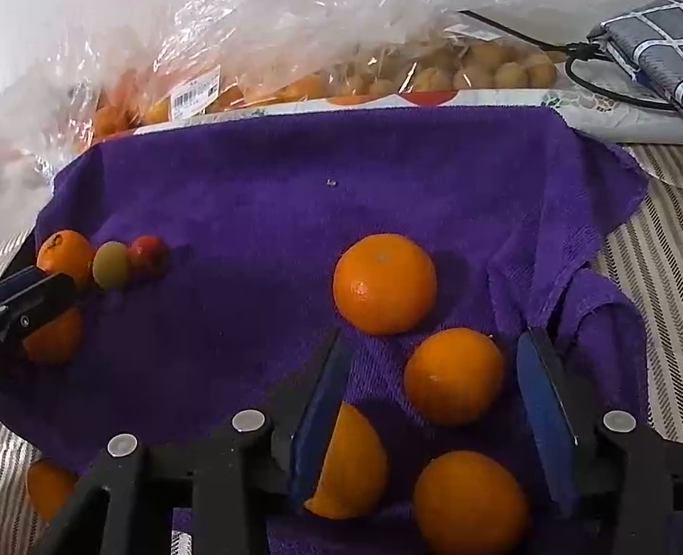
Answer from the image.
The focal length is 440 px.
The spot at pixel (x=335, y=322) and the small orange seen at (x=453, y=375): distance?
Answer: roughly 65 mm
Could you tell me how far apart the spot at pixel (x=459, y=370) and the spot at pixel (x=492, y=33) really are?
Answer: roughly 237 mm
The spot at pixel (x=459, y=370) and the spot at pixel (x=389, y=226): which of them is farther from the lens?
Answer: the spot at pixel (x=389, y=226)
Given the small orange seen at (x=453, y=375) and the spot at pixel (x=73, y=256), return the one closer to the camera.
Answer: the small orange seen at (x=453, y=375)
